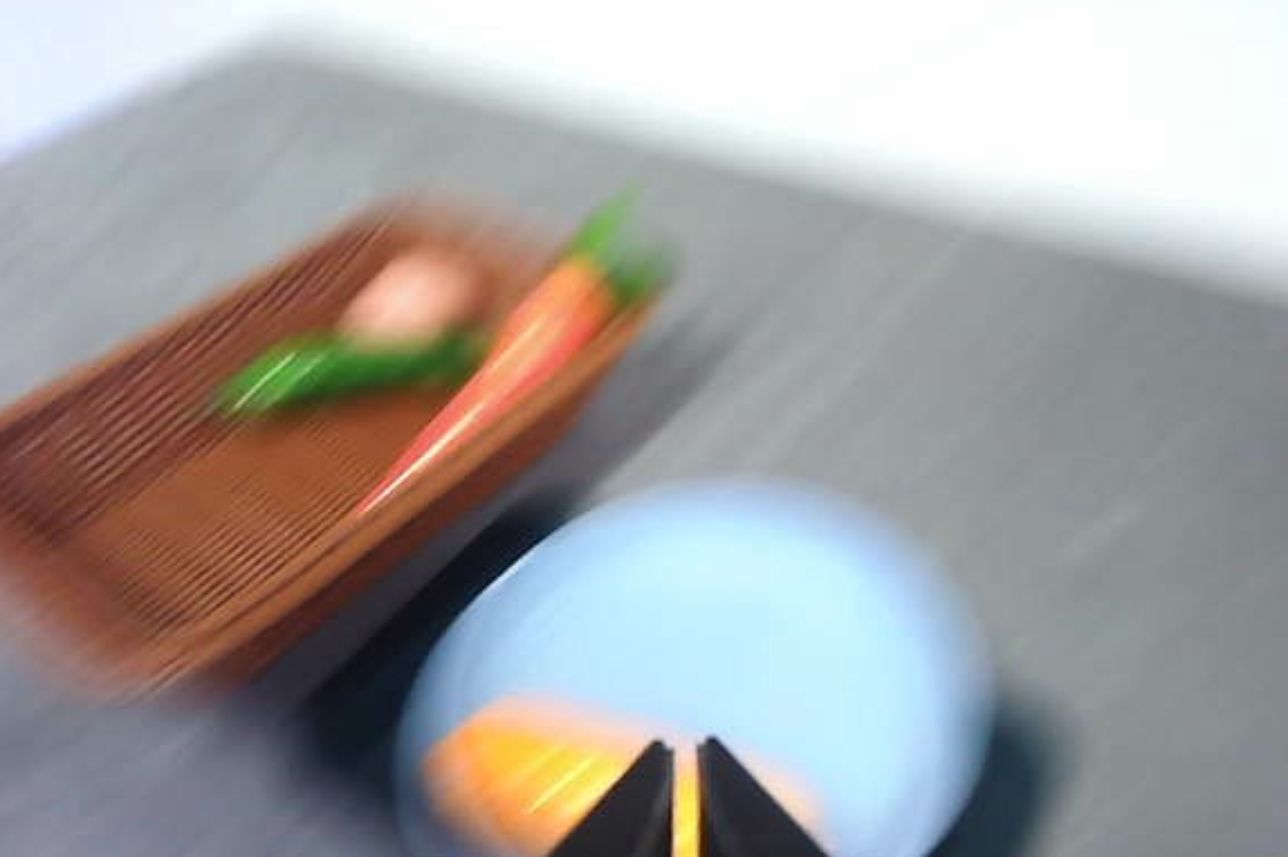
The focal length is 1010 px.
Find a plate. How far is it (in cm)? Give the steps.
Position in the image: (797, 622)
Edges: (409, 709), (985, 677)
Apparent size = √((985 − 409)² + (709 − 677)²) = 577 px
Physical size ≈ 24.3 cm
Depth = focal length × physical size ÷ apparent size = 1010 × 24.3 ÷ 577 = 42.5 cm
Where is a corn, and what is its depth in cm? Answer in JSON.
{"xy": [532, 772], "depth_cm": 34.2}
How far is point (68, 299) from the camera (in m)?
0.666
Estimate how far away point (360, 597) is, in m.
0.463
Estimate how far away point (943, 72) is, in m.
0.632
